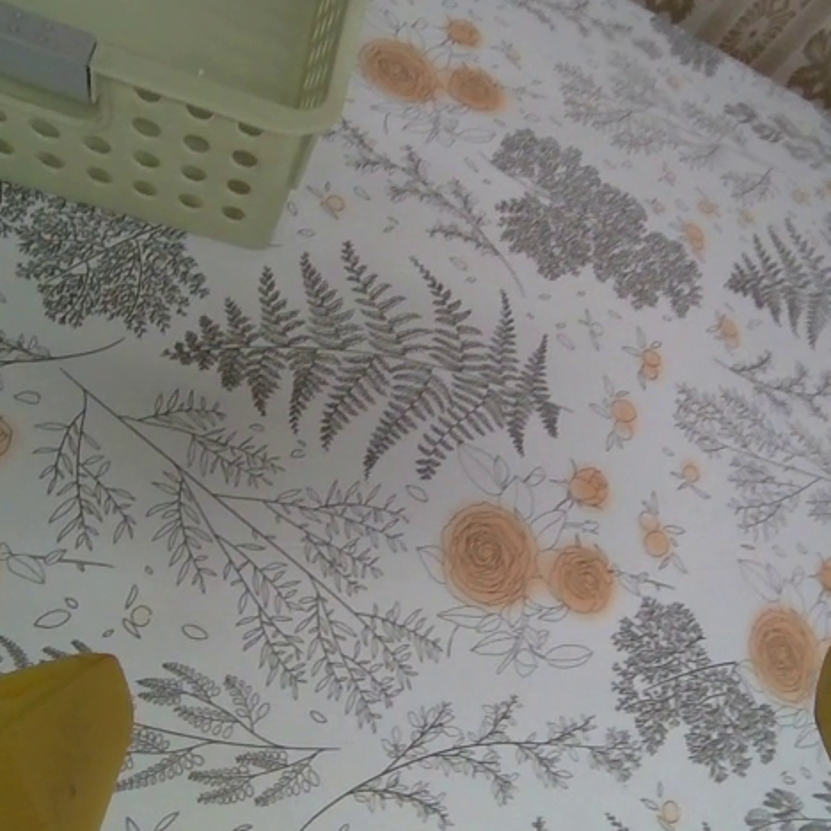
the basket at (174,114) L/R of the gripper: Left.
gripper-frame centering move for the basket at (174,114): Left by 3 in, up by 3 in.
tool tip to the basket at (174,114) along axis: 6 in.
